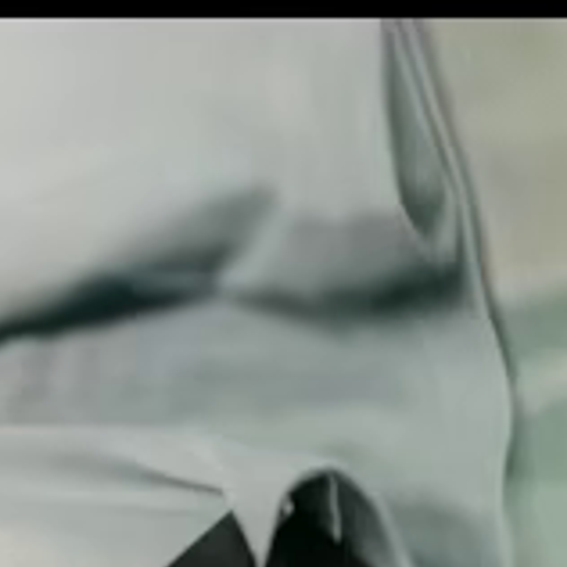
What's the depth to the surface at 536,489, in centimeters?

21.0 centimeters.

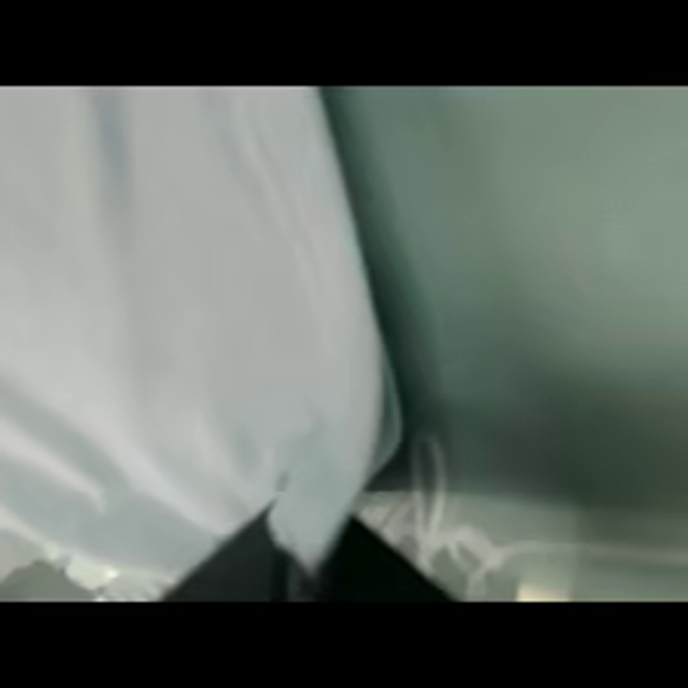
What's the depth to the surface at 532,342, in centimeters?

12.4 centimeters.

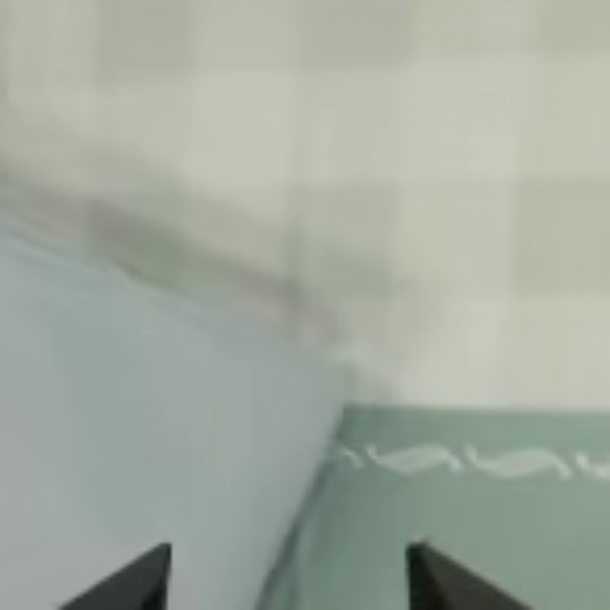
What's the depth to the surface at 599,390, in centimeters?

31.6 centimeters.

